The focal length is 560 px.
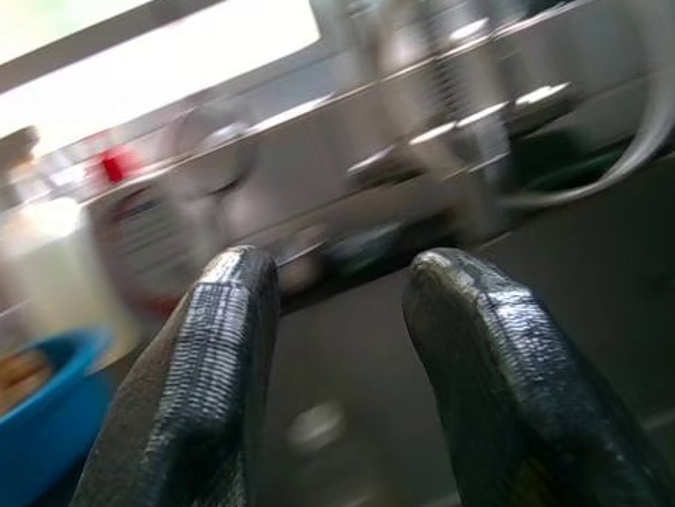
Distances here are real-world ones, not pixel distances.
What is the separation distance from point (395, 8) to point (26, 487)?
1.307 ft

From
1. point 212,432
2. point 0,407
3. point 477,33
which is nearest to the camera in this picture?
point 212,432

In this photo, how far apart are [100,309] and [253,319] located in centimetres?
39.6

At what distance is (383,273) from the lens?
430 mm

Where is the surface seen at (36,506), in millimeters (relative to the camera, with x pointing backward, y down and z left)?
(-283, 131, 157)

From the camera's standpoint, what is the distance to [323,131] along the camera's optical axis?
0.449 metres

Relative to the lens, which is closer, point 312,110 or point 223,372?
point 223,372

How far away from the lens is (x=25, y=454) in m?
0.278

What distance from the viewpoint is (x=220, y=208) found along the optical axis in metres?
0.446

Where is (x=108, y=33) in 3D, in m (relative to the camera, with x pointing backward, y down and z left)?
(-0.447, -0.186, 0.193)

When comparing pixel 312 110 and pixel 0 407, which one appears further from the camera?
pixel 312 110

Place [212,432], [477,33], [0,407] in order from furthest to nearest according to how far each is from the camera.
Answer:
[477,33] > [0,407] > [212,432]

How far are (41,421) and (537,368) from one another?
293 mm

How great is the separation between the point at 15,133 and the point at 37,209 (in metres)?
0.063

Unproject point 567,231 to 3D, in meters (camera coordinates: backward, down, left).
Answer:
(-0.439, -0.018, -0.179)

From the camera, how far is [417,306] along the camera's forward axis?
0.333 feet

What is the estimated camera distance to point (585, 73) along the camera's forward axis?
17.77 inches

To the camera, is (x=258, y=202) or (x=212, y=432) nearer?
(x=212, y=432)

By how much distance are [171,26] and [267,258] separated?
0.434 metres

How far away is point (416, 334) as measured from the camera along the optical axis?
10.4 centimetres

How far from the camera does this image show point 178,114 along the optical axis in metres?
0.455

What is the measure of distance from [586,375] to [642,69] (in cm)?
48.5

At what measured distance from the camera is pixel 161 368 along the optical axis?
62 millimetres
